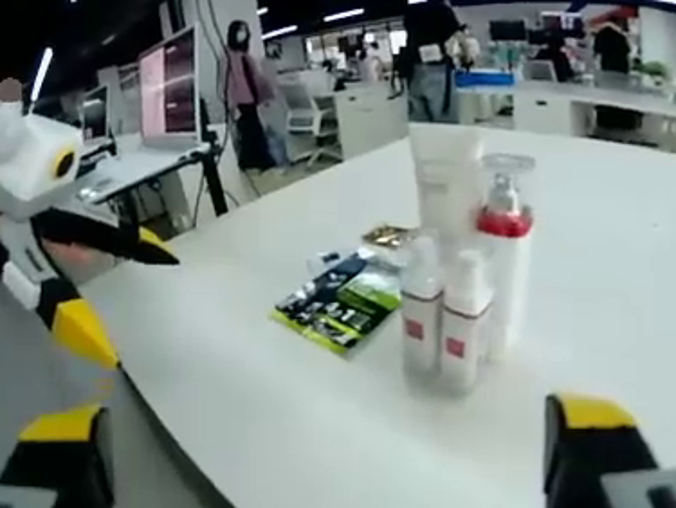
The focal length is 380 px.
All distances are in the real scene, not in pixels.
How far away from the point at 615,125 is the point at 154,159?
305.9cm

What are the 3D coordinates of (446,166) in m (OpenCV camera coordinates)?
(0.077, -0.062, 0.257)

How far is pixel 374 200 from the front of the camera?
0.655 metres

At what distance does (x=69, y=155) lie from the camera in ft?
0.708

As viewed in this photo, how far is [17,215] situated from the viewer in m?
0.194

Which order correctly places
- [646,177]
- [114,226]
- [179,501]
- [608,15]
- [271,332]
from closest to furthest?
1. [179,501]
2. [114,226]
3. [271,332]
4. [646,177]
5. [608,15]

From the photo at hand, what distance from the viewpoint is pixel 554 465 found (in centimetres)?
7.2

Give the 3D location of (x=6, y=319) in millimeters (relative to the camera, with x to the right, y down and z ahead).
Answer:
(-554, 119, 446)

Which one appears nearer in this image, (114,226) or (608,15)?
(114,226)

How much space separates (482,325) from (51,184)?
1.035ft

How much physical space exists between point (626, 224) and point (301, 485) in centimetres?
54.7

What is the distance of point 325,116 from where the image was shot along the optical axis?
339.6 centimetres

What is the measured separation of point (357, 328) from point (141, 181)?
0.466 meters

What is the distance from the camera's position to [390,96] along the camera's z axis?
2690 mm

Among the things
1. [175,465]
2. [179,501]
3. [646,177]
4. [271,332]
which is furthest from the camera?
[646,177]

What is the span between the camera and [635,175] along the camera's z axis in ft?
2.001

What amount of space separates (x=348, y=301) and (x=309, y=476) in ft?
0.664

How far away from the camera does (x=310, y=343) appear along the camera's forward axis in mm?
351

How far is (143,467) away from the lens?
24.2 centimetres

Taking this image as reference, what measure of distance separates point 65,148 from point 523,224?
1.058 feet

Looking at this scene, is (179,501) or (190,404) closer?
(179,501)

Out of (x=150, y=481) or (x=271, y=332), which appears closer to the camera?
(x=150, y=481)

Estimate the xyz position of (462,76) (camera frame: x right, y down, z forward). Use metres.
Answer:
(0.943, -1.321, 2.505)
